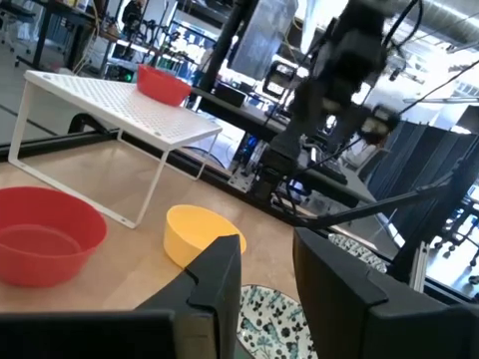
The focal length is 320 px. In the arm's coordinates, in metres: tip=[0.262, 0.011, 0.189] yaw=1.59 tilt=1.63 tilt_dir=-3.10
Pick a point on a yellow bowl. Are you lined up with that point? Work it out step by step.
Yellow bowl: pixel (196, 224)
Where the gripper would land if lowered straight down: below the image
Offset right in the image ≈ 0.004 m
Offset up in the image ≈ 0.352 m
Image right, in the arm's axes = (cos(yaw), sin(yaw)) = (cos(1.59), sin(1.59)) = (-0.019, 1.000)
Image up, in the arm's axes = (-sin(yaw), cos(yaw)) = (-1.000, -0.019)
Move = offset right × image right + offset up × image up = 0.004 × (-0.019, 1.000) + 0.352 × (-1.000, -0.019) = (-0.352, -0.003) m
New position = tip + move = (0.262, 0.011) + (-0.352, -0.003) = (-0.090, 0.008) m
Distance to move = √((-0.352)² + (-0.003)²) = 0.352 m
Lined up (within 0.02 m)? 0.352 ≥ 0.02, so no
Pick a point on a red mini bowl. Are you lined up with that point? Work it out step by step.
Red mini bowl: pixel (38, 228)
Where the gripper would land if lowered straight down: below the image
Offset right in the image ≈ -0.163 m
Offset up in the image ≈ 0.231 m
Image right, in the arm's axes = (cos(yaw), sin(yaw)) = (cos(1.59), sin(1.59)) = (-0.019, 1.000)
Image up, in the arm's axes = (-sin(yaw), cos(yaw)) = (-1.000, -0.019)
Move = offset right × image right + offset up × image up = -0.163 × (-0.019, 1.000) + 0.231 × (-1.000, -0.019) = (-0.228, -0.167) m
New position = tip + move = (0.262, 0.011) + (-0.228, -0.167) = (0.034, -0.156) m
Distance to move = √((-0.228)² + (-0.167)²) = 0.283 m
Lined up (within 0.02 m)? 0.283 ≥ 0.02, so no
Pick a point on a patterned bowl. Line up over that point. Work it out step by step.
Patterned bowl: pixel (273, 332)
Where the gripper would land if lowered straight down: below the image
Offset right in the image ≈ 0.121 m
Offset up in the image ≈ 0.194 m
Image right, in the arm's axes = (cos(yaw), sin(yaw)) = (cos(1.59), sin(1.59)) = (-0.019, 1.000)
Image up, in the arm's axes = (-sin(yaw), cos(yaw)) = (-1.000, -0.019)
Move = offset right × image right + offset up × image up = 0.121 × (-0.019, 1.000) + 0.194 × (-1.000, -0.019) = (-0.196, 0.117) m
New position = tip + move = (0.262, 0.011) + (-0.196, 0.117) = (0.066, 0.128) m
Distance to move = √((-0.196)² + 0.117²) = 0.228 m
Lined up before moving (within 0.02 m)? 0.228 ≥ 0.02, so no
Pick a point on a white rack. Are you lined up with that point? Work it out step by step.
White rack: pixel (161, 129)
Where the gripper would land if lowered straight down: below the image
Offset right in the image ≈ -0.098 m
Offset up in the image ≈ 0.357 m
Image right, in the arm's axes = (cos(yaw), sin(yaw)) = (cos(1.59), sin(1.59)) = (-0.019, 1.000)
Image up, in the arm's axes = (-sin(yaw), cos(yaw)) = (-1.000, -0.019)
Move = offset right × image right + offset up × image up = -0.098 × (-0.019, 1.000) + 0.357 × (-1.000, -0.019) = (-0.355, -0.105) m
New position = tip + move = (0.262, 0.011) + (-0.355, -0.105) = (-0.093, -0.094) m
Distance to move = √((-0.355)² + (-0.105)²) = 0.370 m
Lined up (within 0.02 m)? 0.370 ≥ 0.02, so no
